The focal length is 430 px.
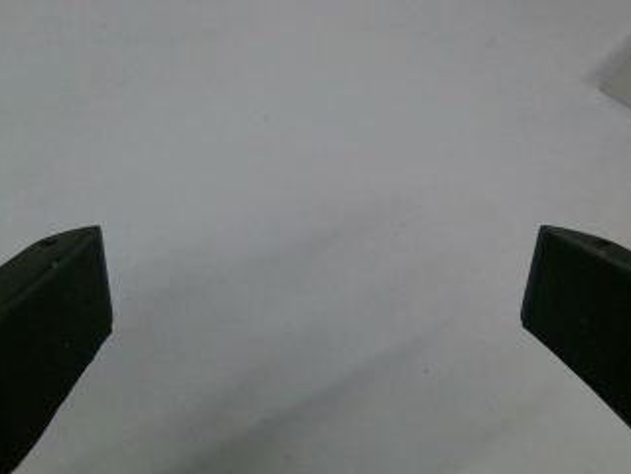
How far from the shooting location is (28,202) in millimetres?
168

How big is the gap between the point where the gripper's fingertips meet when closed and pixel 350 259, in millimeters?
61

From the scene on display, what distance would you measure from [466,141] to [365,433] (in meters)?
0.14

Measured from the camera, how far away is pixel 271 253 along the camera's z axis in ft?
0.56

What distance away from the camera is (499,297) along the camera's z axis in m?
0.17

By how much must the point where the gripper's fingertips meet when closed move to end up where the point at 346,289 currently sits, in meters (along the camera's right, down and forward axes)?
(0.009, 0.018, 0.052)

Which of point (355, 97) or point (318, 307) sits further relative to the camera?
point (355, 97)

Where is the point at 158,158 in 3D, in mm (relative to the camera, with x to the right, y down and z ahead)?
(-70, -35, 187)

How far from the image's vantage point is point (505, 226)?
18.9cm

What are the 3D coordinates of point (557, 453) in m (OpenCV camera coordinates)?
(0.080, 0.072, 0.147)

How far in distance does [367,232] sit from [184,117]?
0.10 metres

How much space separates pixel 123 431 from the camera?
13.4 cm

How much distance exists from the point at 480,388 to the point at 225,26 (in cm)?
21.7

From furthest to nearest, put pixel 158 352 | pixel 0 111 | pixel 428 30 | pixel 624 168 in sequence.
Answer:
pixel 428 30
pixel 624 168
pixel 0 111
pixel 158 352

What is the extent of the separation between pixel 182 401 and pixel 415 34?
0.766ft

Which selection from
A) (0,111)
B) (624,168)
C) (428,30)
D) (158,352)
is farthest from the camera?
(428,30)

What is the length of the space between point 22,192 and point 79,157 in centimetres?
2.7

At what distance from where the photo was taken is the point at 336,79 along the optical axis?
226 mm

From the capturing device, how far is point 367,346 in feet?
0.51

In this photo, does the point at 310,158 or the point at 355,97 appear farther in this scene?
the point at 355,97

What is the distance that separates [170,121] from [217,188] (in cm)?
4.5

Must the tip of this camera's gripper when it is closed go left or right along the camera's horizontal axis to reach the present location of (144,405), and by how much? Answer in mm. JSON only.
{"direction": "left", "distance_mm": 59}

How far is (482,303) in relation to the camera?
0.547ft

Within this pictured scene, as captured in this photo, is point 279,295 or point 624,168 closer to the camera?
point 279,295

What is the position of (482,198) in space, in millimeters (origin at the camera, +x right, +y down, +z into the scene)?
(74, -17, 195)

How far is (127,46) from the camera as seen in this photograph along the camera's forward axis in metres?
0.22

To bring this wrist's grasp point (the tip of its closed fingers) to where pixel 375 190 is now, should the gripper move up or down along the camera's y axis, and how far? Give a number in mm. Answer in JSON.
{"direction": "up", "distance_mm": 22}
